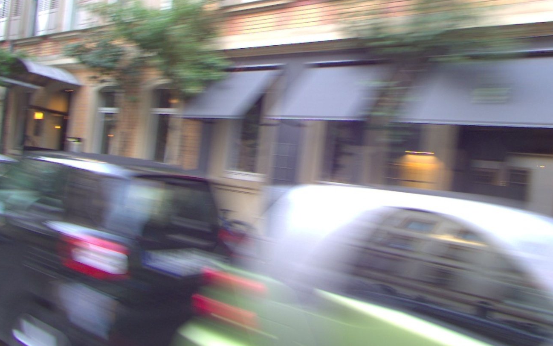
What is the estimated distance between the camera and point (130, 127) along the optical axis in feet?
34.1

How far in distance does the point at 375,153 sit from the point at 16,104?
41.3 ft

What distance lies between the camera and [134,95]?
34.4 feet

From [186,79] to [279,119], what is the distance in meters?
2.35

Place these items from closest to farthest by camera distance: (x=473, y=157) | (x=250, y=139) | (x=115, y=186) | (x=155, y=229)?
(x=115, y=186) → (x=155, y=229) → (x=473, y=157) → (x=250, y=139)

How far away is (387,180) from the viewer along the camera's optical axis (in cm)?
626

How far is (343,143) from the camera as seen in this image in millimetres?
12757

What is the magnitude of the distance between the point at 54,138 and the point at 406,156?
11.0m

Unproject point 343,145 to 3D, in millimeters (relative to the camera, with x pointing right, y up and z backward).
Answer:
(2046, 819, -12754)

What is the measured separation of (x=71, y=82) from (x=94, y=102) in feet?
2.66

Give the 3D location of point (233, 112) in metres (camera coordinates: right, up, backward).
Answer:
(-0.71, 0.98, -7.25)

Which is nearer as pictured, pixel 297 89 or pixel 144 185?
pixel 144 185

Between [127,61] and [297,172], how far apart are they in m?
3.86

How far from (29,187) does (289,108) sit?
4.09 m

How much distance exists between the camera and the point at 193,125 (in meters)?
9.20

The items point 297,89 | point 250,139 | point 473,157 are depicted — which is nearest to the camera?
point 473,157

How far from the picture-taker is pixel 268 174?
25.5 ft

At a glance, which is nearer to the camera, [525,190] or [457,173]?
[525,190]

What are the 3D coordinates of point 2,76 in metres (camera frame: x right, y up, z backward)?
(-7.02, 2.38, -11.89)

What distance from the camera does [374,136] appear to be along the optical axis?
21.6 ft

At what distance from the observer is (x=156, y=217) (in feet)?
10.3

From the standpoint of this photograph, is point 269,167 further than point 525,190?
Yes

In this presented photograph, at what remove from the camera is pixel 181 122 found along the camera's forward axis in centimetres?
913
